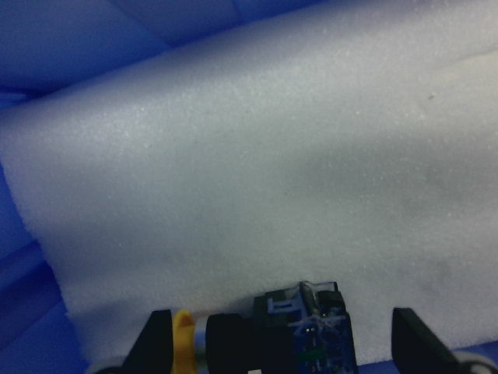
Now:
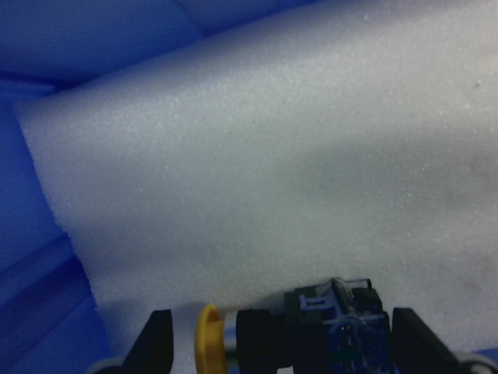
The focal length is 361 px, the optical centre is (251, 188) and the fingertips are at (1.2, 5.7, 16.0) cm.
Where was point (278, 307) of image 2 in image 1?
[245, 311]
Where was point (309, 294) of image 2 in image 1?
[277, 297]
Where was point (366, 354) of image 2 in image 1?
[330, 354]
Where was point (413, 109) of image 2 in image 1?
[370, 120]
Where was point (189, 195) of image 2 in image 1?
[156, 202]
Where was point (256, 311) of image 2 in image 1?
[227, 315]
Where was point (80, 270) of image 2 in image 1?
[51, 276]
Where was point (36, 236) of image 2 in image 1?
[5, 242]
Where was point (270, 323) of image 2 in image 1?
[240, 326]
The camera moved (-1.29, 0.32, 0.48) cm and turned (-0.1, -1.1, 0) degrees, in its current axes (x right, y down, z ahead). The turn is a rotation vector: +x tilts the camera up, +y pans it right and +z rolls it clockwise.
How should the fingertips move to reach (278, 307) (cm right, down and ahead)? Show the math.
Match in image 1: (245, 311)
Lens distortion: small
Corrected for the turn = (245, 311) rotated by (0.1, 1.1, 0) degrees = (252, 310)
Disparity in x = 252 - 278 = -26 px
Pixels from centre = 252 - 251 = 1 px
Depth = (focal length × move right - pixels from centre × move ahead) / disparity = (361 × (-1.29) - 1 × 0.48) / (-26) = (-465.69 - 0.48) / (-26) = -466.17 / (-26) = 17.9 cm
Right of the camera = (x - centre x) × depth / focal length = (278 - 251) × 17.9 / 361 = 1.3 cm
Down from the camera = (y - centre y) × depth / focal length = (307 - 188) × 17.9 / 361 = 5.9 cm
Offset = (right, down, depth) - fingertips = (1.3, 5.9, 17.9) - (1.2, 5.7, 16.0) = (0.1, 0.2, 1.9) cm
If I closed now, would that point be between the fingertips? no
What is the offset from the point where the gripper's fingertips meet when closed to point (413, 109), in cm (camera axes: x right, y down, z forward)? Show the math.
Match in image 1: (370, 120)
Lens distortion: small
Corrected for the turn = (370, 120) rotated by (0.1, 1.1, 0) degrees = (378, 119)
Disparity in x = 378 - 413 = -35 px
Pixels from centre = 378 - 251 = 127 px
Depth = (focal length × move right - pixels from centre × move ahead) / disparity = (361 × (-1.29) - 127 × 0.48) / (-35) = (-465.69 - 60.96) / (-35) = -526.65 / (-35) = 15.0 cm
Right of the camera = (x - centre x) × depth / focal length = (413 - 251) × 15.0 / 361 = 6.7 cm
Down from the camera = (y - centre y) × depth / focal length = (109 - 188) × 15.0 / 361 = -3.3 cm
Offset = (right, down, depth) - fingertips = (6.7, -3.3, 15.0) - (1.2, 5.7, 16.0) = (5.5, -9.0, -1.0) cm
If I closed now, would that point be between the fingertips? no
